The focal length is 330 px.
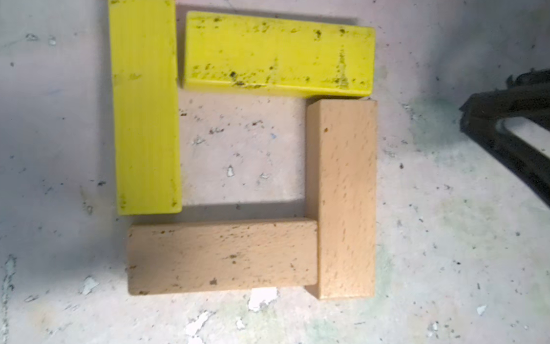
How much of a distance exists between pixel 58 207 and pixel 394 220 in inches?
6.72

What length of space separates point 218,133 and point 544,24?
0.189 m

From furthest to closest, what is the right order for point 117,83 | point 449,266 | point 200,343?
point 449,266, point 200,343, point 117,83

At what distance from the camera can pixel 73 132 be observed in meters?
0.135

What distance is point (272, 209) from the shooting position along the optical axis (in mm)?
170

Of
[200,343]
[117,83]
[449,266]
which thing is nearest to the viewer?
[117,83]

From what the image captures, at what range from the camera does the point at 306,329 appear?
0.177 metres

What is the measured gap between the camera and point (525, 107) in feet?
0.504

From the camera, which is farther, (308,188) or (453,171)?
(453,171)

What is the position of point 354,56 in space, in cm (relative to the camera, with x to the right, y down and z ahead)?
(3.4, -4.9, 16.9)

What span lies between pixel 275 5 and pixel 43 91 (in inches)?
4.60

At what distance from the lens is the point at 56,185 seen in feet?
0.433

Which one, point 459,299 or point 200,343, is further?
point 459,299

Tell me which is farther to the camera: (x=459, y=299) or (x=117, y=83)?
(x=459, y=299)

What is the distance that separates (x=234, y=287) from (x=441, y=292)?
0.120 m

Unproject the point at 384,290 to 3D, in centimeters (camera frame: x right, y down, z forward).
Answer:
(5.5, 6.0, 19.2)

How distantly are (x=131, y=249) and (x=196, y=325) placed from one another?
0.052 m

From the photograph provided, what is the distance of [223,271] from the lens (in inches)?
5.79

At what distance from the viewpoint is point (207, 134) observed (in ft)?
0.516

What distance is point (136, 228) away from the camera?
0.133 m

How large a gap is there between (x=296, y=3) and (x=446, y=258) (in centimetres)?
14.9

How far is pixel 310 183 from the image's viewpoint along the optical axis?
17.0 cm

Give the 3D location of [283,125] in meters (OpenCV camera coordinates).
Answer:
(0.002, -0.021, 0.171)
